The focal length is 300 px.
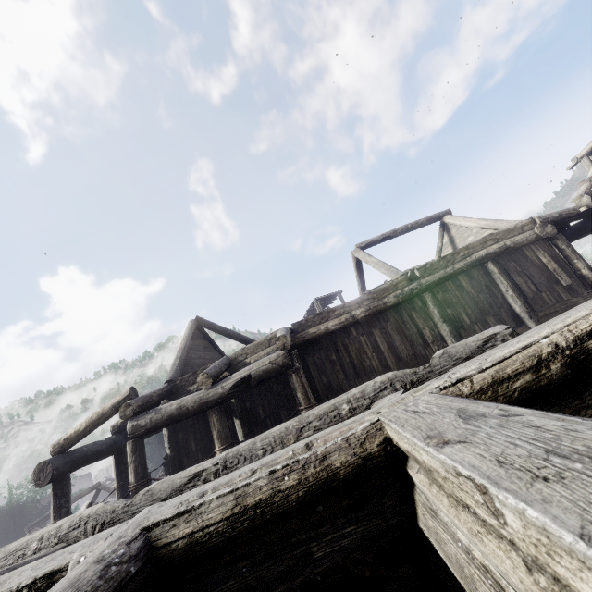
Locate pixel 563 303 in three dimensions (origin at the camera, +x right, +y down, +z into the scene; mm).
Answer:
(8411, 247, 9297)

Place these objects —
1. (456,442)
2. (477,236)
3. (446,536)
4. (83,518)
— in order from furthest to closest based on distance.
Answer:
1. (477,236)
2. (83,518)
3. (446,536)
4. (456,442)

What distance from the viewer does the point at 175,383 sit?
997 centimetres

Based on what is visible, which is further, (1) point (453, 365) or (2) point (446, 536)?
(1) point (453, 365)

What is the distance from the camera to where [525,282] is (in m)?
9.64

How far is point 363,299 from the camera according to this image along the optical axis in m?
10.1

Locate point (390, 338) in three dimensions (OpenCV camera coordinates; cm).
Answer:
(309, 137, 966)

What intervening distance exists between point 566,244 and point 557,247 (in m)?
0.25

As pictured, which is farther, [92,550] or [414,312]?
[414,312]

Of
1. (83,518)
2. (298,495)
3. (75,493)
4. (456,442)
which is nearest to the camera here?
(456,442)

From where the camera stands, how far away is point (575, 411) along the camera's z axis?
1921mm

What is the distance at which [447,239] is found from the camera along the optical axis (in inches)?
608

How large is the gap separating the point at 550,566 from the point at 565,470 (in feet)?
0.70

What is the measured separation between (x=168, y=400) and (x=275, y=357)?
4670 mm

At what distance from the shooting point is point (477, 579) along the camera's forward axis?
1.13m

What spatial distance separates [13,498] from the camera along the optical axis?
29594 mm

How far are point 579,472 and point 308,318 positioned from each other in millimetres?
9366

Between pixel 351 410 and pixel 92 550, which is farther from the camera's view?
pixel 351 410

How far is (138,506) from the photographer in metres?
3.83

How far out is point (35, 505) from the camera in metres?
30.2

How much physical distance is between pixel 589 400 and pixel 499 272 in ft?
30.1

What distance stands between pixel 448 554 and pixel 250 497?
1.10m

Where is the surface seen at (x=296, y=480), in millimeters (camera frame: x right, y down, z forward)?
(3, 1155, 1853)
